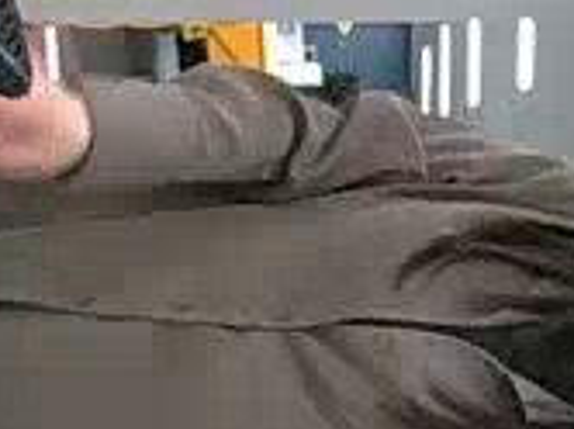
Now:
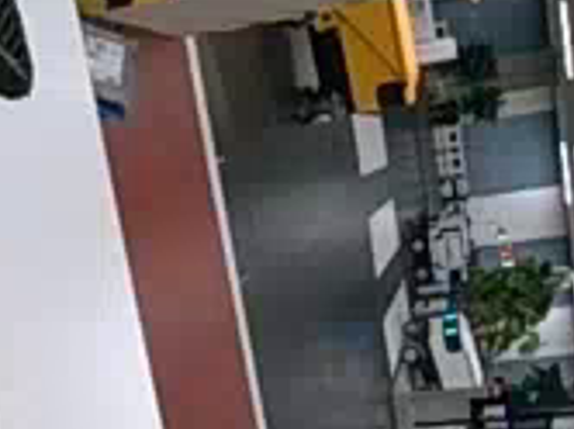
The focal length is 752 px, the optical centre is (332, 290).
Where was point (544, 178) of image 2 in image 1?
hidden
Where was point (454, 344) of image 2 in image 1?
hidden
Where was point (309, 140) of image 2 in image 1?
hidden
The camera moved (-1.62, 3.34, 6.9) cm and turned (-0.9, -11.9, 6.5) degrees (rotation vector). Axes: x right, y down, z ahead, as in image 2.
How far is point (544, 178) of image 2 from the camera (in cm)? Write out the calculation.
In image 1: hidden, so can't triangulate
Estimated depth ≈ 1057.5 cm
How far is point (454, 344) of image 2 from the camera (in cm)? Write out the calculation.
In image 1: hidden, so can't triangulate
Estimated depth ≈ 751.8 cm
